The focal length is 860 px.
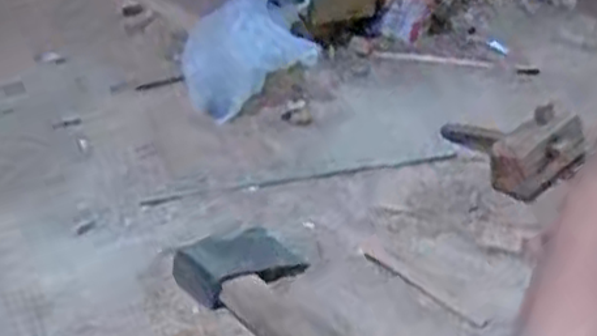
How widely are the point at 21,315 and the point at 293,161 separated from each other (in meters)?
0.314

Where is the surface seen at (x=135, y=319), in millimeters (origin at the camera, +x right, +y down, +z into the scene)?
(-131, 122, 693)

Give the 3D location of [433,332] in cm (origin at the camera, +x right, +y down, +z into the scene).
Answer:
(11.1, 13.5, 70.7)

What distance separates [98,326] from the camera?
27.52 inches

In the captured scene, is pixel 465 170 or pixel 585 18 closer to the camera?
pixel 465 170

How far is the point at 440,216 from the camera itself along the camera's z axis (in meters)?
0.842

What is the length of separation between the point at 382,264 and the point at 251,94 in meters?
0.289

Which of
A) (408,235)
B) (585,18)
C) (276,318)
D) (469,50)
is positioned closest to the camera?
(276,318)

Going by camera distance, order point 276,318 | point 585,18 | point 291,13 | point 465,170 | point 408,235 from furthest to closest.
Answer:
1. point 585,18
2. point 291,13
3. point 465,170
4. point 408,235
5. point 276,318

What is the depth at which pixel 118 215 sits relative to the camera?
814 mm

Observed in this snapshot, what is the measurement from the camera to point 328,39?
1.070m

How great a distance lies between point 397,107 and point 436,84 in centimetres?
9.3

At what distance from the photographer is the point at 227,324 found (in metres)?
0.690

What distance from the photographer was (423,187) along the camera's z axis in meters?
0.883

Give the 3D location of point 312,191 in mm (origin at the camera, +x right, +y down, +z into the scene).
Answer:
(14, 24, 863)

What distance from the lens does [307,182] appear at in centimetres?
87.3

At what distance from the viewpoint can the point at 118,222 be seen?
80.8 cm

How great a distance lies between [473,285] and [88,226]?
0.360 metres

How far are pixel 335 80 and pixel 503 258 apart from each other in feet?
1.113

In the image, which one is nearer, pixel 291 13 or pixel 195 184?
pixel 195 184

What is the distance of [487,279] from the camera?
30.50 inches

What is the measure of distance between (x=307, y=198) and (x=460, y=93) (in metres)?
0.382

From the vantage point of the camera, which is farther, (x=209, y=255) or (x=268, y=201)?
(x=268, y=201)
